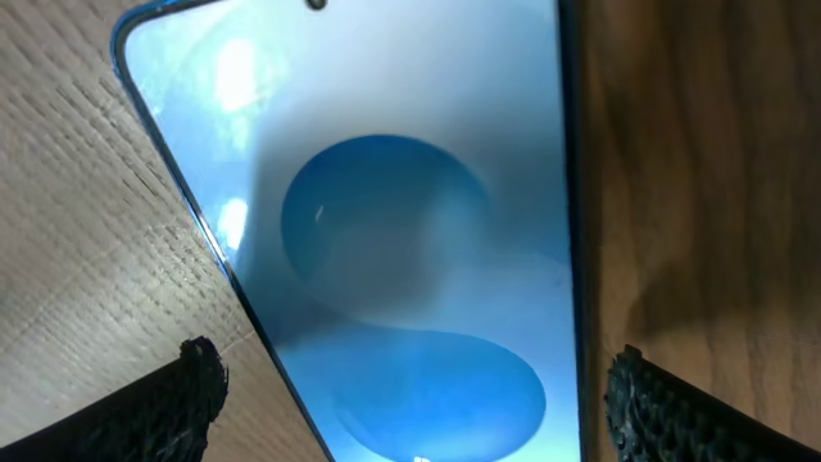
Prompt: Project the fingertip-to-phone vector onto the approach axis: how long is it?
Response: 0.9cm

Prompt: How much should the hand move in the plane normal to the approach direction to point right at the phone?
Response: 0.9cm left, 5.6cm up

